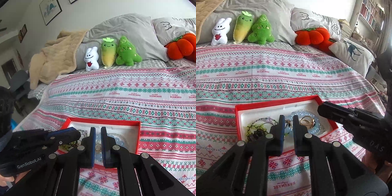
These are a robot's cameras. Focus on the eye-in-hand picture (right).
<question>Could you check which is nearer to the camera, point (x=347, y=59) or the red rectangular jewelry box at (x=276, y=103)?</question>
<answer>That would be the red rectangular jewelry box at (x=276, y=103).</answer>
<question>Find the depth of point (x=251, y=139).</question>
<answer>Close to 4.5 inches.</answer>
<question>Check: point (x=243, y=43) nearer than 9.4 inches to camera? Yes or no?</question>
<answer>no</answer>
